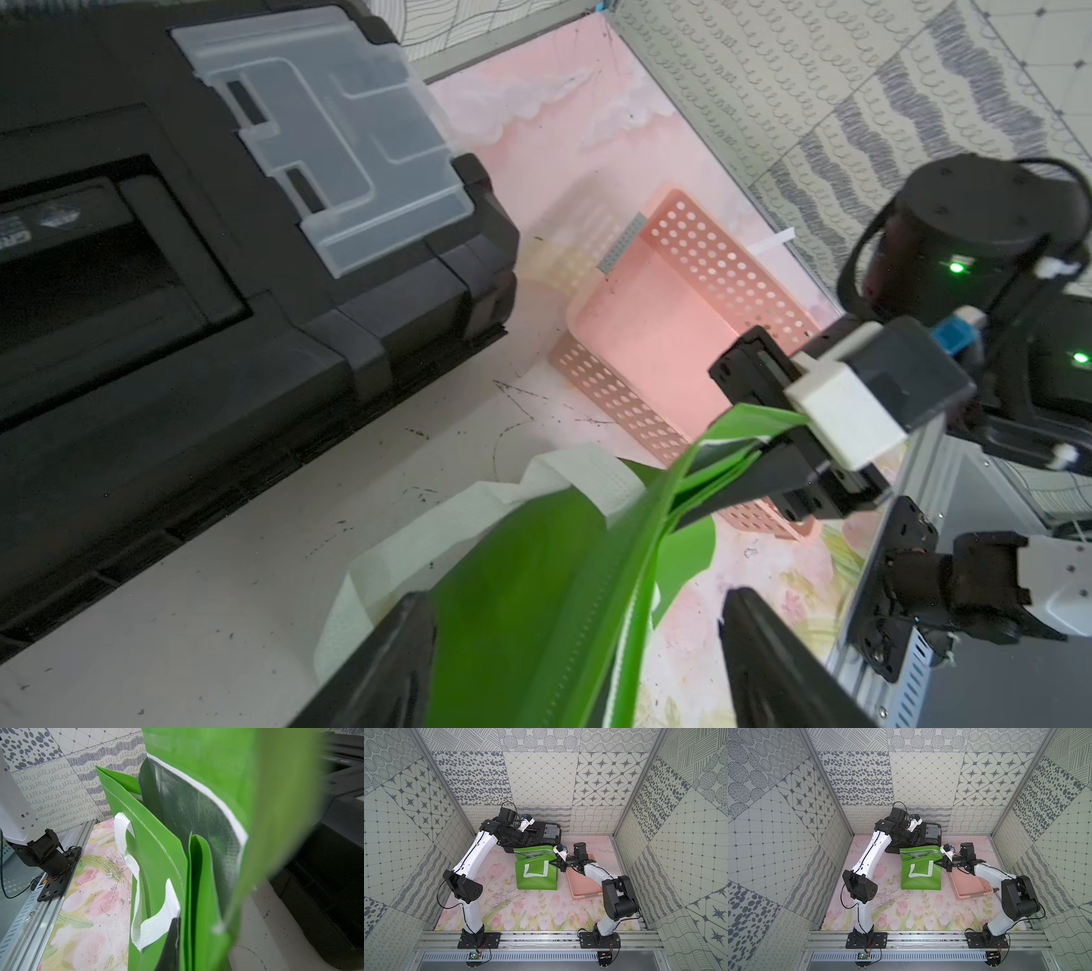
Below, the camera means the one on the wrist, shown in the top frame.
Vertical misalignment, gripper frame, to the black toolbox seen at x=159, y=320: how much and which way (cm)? 2.5 cm up
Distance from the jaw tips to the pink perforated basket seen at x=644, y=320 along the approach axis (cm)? 39.7 cm
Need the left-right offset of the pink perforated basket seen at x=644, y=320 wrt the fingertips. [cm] 7.3 cm to the right
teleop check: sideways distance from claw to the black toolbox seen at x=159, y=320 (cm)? 16.2 cm to the left
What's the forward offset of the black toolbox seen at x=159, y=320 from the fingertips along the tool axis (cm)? 9.8 cm
